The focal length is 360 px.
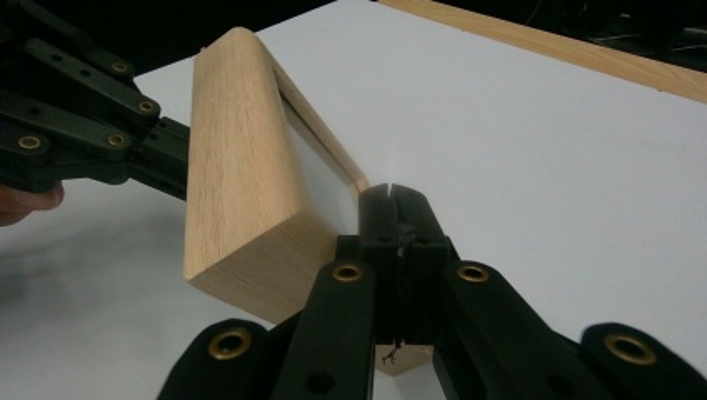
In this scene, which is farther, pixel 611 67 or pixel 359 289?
pixel 611 67

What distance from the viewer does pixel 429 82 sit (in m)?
0.340

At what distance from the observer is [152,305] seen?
0.661 ft

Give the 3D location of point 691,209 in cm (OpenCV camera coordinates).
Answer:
(20.0, 0.6, 21.3)

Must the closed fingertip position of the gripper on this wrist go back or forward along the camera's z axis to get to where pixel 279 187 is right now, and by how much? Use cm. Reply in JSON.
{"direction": "back", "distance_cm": 3.5}

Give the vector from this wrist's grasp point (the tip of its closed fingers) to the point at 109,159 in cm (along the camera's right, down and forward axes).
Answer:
(-9.2, -2.0, 1.0)

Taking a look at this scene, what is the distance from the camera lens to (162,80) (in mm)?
392

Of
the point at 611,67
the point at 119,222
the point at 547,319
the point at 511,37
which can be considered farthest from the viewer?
the point at 511,37

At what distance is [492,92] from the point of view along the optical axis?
0.318 m

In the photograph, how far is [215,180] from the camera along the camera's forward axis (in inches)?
3.43

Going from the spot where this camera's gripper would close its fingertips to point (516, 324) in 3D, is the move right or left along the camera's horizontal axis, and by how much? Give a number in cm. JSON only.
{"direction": "right", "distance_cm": 1.7}

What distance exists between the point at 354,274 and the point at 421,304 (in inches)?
0.71

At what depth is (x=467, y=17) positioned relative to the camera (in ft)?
1.584

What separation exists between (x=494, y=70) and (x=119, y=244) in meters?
0.343

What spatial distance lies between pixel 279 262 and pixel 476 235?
163 mm

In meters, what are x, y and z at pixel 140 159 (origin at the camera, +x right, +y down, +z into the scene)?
(-0.077, -0.015, 0.130)

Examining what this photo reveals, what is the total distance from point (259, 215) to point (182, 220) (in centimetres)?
19.7

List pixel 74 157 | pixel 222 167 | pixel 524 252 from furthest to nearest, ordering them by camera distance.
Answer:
pixel 524 252
pixel 74 157
pixel 222 167

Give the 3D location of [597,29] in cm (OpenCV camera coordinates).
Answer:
(111.3, -77.6, 163.4)

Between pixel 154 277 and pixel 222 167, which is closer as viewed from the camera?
pixel 222 167

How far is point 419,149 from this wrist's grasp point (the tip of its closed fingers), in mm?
173

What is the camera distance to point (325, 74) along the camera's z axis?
1.216 ft

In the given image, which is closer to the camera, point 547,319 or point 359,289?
point 359,289

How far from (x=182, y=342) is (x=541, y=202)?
0.729 ft

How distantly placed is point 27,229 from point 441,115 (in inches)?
12.55

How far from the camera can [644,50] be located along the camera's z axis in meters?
1.447

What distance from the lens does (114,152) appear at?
0.121 metres
